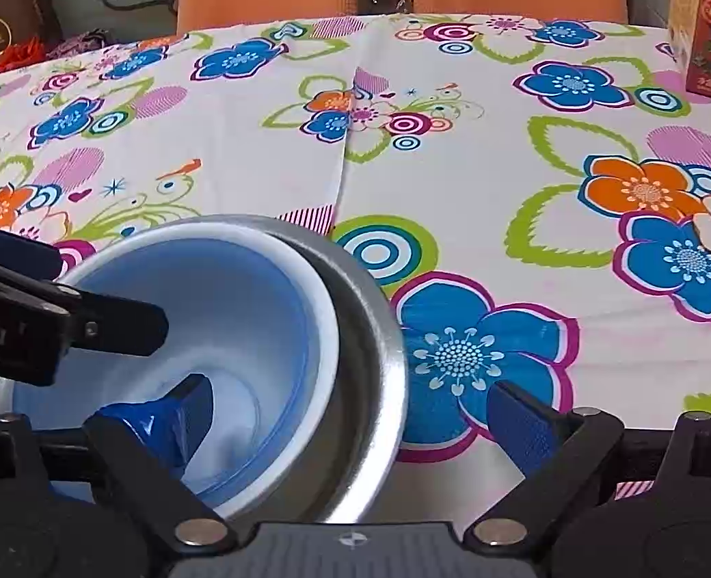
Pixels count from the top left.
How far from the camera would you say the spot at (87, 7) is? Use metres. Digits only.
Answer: 1.393
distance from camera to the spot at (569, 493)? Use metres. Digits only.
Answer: 0.066
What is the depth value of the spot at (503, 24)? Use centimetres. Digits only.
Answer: 40.6
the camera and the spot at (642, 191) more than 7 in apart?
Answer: Yes.
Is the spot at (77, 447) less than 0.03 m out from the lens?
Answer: No.
